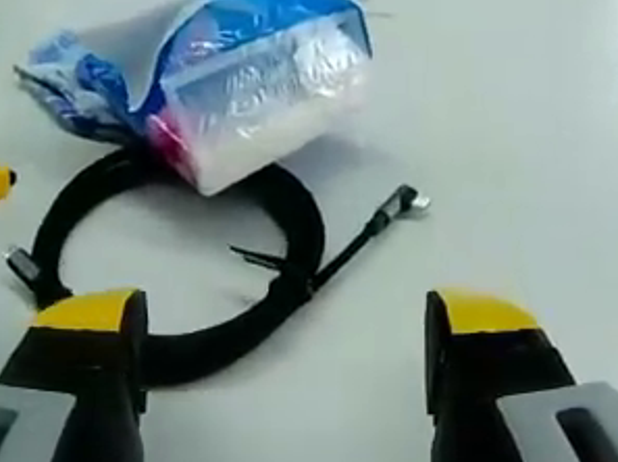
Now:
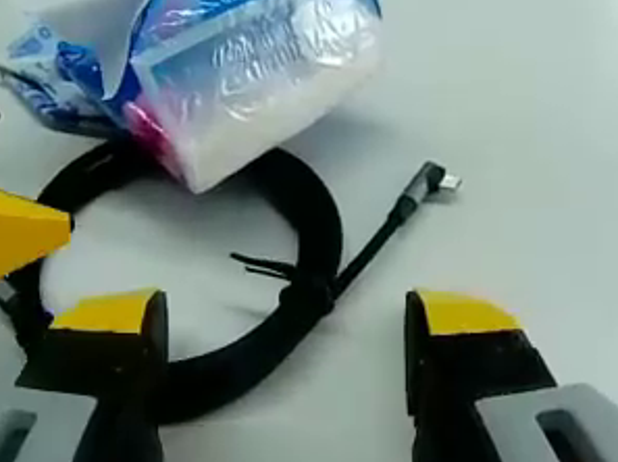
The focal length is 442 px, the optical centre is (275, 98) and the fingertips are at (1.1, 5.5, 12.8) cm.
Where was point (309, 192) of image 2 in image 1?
[297, 201]
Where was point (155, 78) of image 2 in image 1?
[178, 97]
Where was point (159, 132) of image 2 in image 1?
[178, 142]
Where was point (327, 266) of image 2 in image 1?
[309, 263]
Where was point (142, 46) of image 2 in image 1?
[170, 70]
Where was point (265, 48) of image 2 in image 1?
[270, 79]
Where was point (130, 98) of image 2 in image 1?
[153, 112]
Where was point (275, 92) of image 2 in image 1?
[276, 116]
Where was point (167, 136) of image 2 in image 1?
[185, 146]
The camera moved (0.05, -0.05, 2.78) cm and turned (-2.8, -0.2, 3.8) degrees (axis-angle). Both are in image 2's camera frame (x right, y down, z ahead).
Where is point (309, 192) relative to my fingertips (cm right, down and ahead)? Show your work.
Same point in image 1: (297, 201)
Lens distortion: small
With the camera's turn undone = (297, 201) rotated by (2.8, 0.2, -3.8) degrees = (304, 177)
Parallax in y = 177 − 192 = -15 px
Pixels from centre = 177 − 98 = 79 px
Depth = (focal length × move down − pixels from centre × move ahead) ÷ parallax = (442 × (-0.05) − 79 × 2.78) ÷ (-15) = (-22.1 − 219.62) ÷ (-15) = -241.72 ÷ (-15) = 16.1 cm
Right of the camera = (x − centre x) × depth ÷ focal length = (309 − 275) × 16.1 ÷ 442 = 1.2 cm
Down from the camera = (y − centre y) × depth ÷ focal length = (192 − 98) × 16.1 ÷ 442 = 3.4 cm
From the fingertips = (right, down, depth) − fingertips = (1.2, 3.4, 16.1) − (1.1, 5.5, 12.8) = (0.1, -2.1, 3.3) cm
Is that point where the fingertips would close? no
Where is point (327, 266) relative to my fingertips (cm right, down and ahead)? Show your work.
Same point in image 1: (309, 263)
Lens distortion: small
With the camera's turn undone = (309, 263) rotated by (2.8, 0.2, -3.8) degrees = (320, 236)
Parallax in y = 236 − 266 = -30 px
Pixels from centre = 236 − 98 = 138 px
Depth = (focal length × move down − pixels from centre × move ahead) ÷ parallax = (442 × (-0.05) − 138 × 2.78) ÷ (-30) = (-22.1 − 383.64) ÷ (-30) = -405.74 ÷ (-30) = 13.5 cm
Right of the camera ≈ 1.7 cm
Down from the camera ≈ 5.4 cm
From the fingertips = (right, down, depth) − fingertips = (1.7, 5.4, 13.5) − (1.1, 5.5, 12.8) = (0.6, -0.1, 0.7) cm
Is that point where the fingertips would close? maybe
